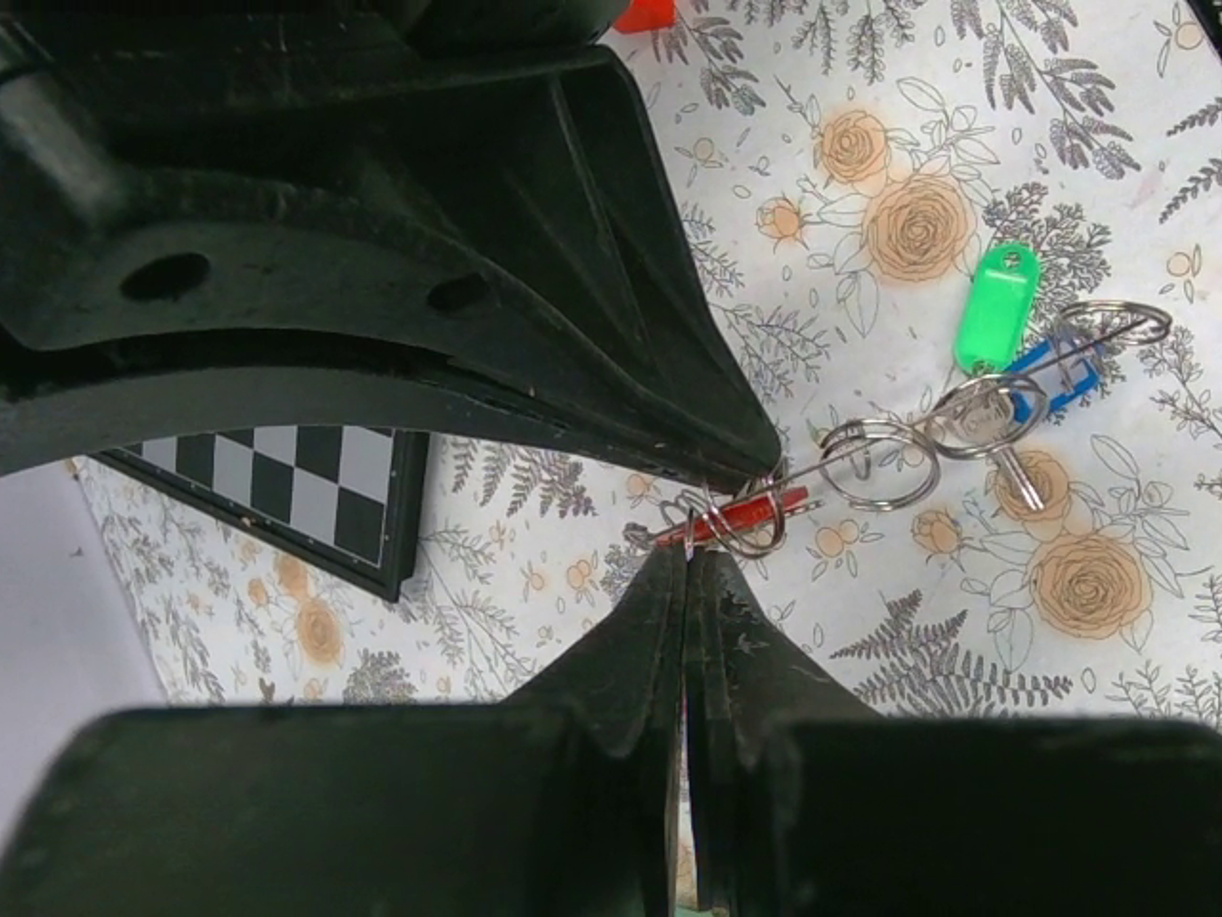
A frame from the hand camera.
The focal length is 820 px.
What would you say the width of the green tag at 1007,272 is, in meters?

about 0.021 m

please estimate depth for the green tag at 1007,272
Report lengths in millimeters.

about 294 mm

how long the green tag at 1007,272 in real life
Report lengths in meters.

about 0.045 m

